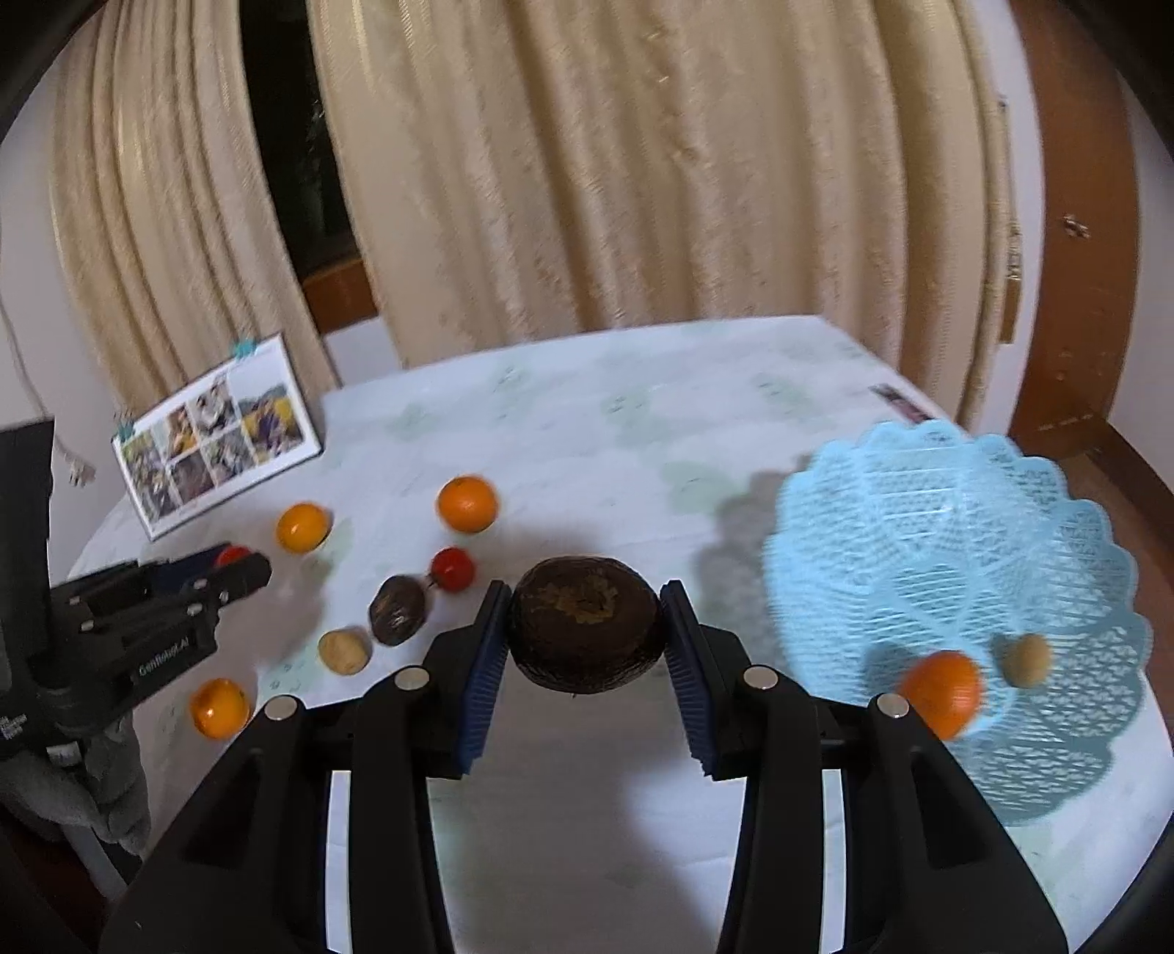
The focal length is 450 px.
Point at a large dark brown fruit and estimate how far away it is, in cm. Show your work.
Position in the image: (585, 633)
Edge pixels: (512, 622), (661, 628)
Apparent span = √((661 − 512)² + (628 − 622)²) = 149 px
Physical span ≈ 3.7 cm
Distance from the camera = focal length × physical span / apparent span = 450 × 3.7 / 149 = 11.2 cm
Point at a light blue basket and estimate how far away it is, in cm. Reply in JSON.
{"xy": [954, 544], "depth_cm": 18.9}
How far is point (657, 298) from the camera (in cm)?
70.9
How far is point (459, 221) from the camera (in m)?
0.57
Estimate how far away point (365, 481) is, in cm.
36.5
